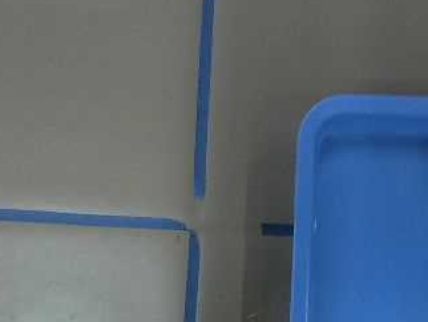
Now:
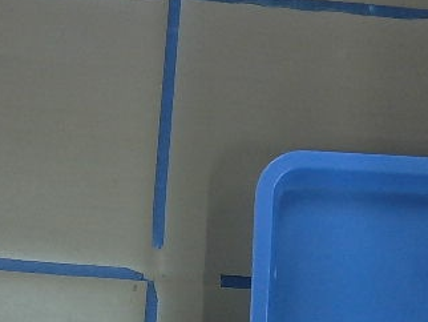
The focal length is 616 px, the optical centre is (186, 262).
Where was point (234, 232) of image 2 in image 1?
[274, 180]
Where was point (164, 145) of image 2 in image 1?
[203, 94]
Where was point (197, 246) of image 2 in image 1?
[238, 195]
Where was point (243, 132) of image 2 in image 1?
[282, 79]
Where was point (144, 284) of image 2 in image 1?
[186, 234]
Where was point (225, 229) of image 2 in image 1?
[265, 178]
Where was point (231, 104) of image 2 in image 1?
[270, 50]
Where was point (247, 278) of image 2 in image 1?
[289, 226]
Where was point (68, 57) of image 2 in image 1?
[105, 7]
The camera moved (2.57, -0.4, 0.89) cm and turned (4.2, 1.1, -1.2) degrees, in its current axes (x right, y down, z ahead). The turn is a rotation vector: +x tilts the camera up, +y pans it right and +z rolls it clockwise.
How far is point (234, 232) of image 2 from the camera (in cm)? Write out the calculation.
Match in image 1: (274, 180)
Lens distortion: small
Without the rotation = (274, 180) rotated by (-4.2, -1.1, 1.2) degrees = (263, 227)
Parallax in x = 263 - 234 = 29 px
Pixels from centre = 263 - 186 = 77 px
Depth = (focal length * move right - pixels from centre * move ahead) / parallax = (616 * 2.57 - 77 * 0.89) / 29 = (1583.12 - 68.53) / 29 = 1514.59 / 29 = 52.2 cm
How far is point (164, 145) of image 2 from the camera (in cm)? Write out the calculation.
Match in image 1: (203, 94)
Lens distortion: small
Without the rotation = (203, 94) rotated by (-4.2, -1.1, 1.2) degrees = (194, 142)
Parallax in x = 194 - 164 = 30 px
Pixels from centre = 194 - 186 = 8 px
Depth = (focal length * move right - pixels from centre * move ahead) / parallax = (616 * 2.57 - 8 * 0.89) / 30 = (1583.12 - 7.12) / 30 = 1576 / 30 = 52.5 cm
